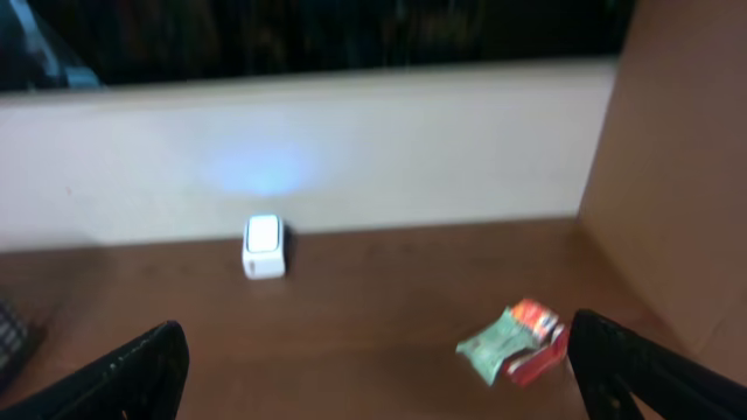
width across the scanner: 9 centimeters
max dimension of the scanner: 15 centimeters
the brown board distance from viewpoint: 62 centimeters
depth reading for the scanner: 84 centimeters
